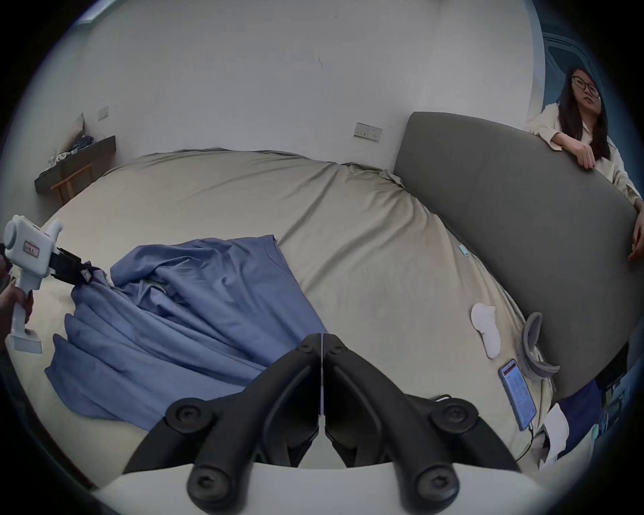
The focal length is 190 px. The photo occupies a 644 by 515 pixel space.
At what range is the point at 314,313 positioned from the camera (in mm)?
250

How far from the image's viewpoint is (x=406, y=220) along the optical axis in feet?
2.029

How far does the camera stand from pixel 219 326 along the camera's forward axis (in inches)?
8.51

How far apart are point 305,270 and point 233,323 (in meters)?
0.163

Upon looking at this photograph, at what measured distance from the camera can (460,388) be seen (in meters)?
0.206

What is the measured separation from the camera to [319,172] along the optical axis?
880mm

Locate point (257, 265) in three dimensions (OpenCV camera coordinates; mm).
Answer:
(-108, 13, 310)

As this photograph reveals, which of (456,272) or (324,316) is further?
(456,272)

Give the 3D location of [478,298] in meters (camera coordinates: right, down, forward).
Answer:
(0.405, 0.105, 0.377)

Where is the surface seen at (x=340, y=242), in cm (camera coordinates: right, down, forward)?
(4.2, -3.6, 43.8)

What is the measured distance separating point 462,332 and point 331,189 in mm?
637

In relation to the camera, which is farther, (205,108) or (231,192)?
(205,108)

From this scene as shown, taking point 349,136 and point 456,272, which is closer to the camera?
point 456,272

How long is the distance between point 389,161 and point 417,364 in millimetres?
1310

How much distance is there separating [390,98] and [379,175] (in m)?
0.548

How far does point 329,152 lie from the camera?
1.137 meters

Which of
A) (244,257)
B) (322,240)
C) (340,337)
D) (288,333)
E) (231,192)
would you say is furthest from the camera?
(231,192)

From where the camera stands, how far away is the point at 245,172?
0.719 m

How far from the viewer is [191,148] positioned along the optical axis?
97.6 centimetres

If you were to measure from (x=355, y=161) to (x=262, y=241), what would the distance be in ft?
3.593

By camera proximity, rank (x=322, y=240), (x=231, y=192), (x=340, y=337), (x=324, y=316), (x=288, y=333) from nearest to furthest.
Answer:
(x=288, y=333) → (x=340, y=337) → (x=324, y=316) → (x=322, y=240) → (x=231, y=192)

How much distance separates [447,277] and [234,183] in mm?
726

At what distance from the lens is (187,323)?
20.8 cm
